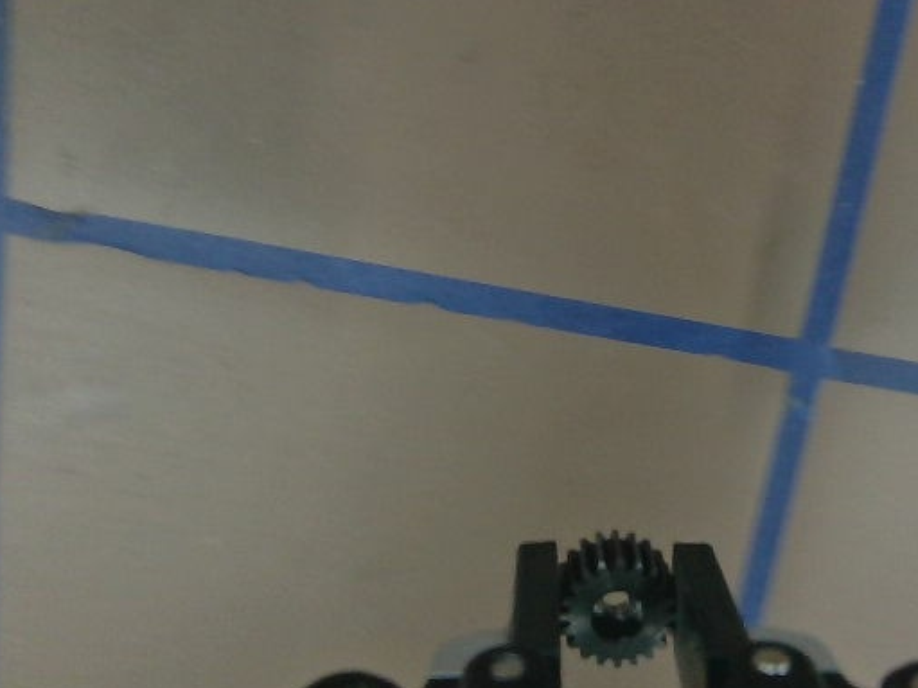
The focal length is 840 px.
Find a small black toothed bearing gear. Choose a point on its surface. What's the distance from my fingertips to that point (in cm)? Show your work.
Where the fingertips would meet: pixel (614, 597), depth ≈ 16.0 cm
Small black toothed bearing gear: pixel (615, 579), depth ≈ 14.8 cm
Ahead = object depth - fingertip depth = 14.8 - 16.0 = -1.2 cm
Right of the fingertips ≈ -0.1 cm
Down from the fingertips ≈ -0.7 cm
Distance = √(ahead² + right² + down²) = √((-1.2)² + (-0.1)² + (-0.7)²) = 1.4 cm
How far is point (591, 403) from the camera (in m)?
0.25
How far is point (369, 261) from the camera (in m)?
0.24
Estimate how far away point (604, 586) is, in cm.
14.8
